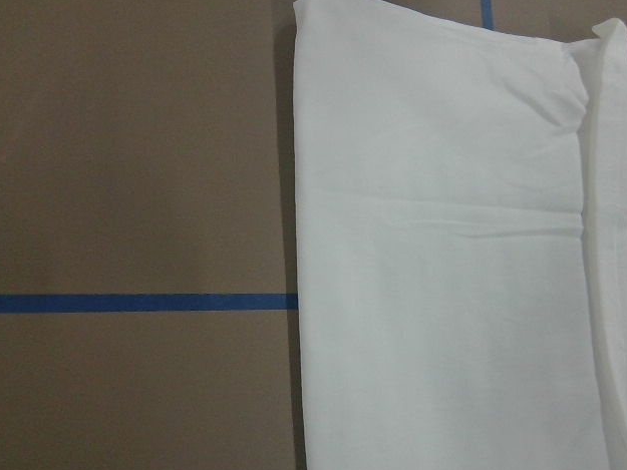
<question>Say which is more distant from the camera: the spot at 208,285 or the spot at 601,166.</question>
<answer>spot at 601,166</answer>
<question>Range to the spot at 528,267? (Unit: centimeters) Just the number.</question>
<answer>34.3</answer>
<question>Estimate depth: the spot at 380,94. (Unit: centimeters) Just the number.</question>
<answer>32.8</answer>
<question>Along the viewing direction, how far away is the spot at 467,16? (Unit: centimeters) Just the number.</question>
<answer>37.1</answer>
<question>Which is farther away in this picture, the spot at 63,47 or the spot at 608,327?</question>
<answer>spot at 608,327</answer>
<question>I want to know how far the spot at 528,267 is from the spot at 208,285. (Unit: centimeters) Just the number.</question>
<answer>23.0</answer>
